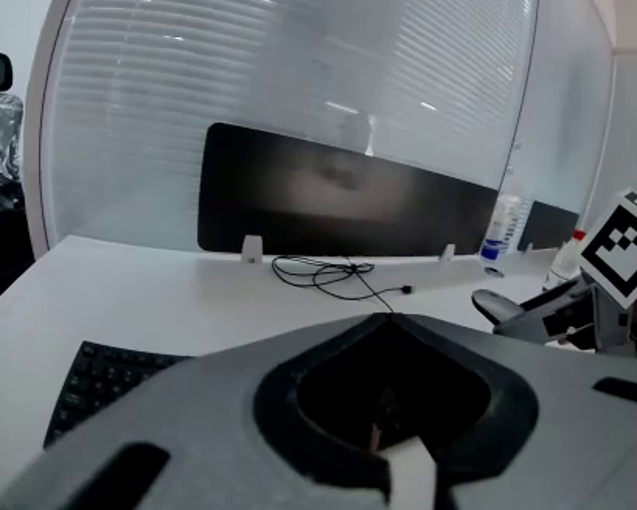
Measured from the camera, the spot at pixel (414, 41) is 14.4 inches away.
The distance between the lens and the spot at pixel (281, 265) is 20.0 inches.
Seen from the camera, the spot at pixel (317, 170) lies at a depth of 17.3 inches.
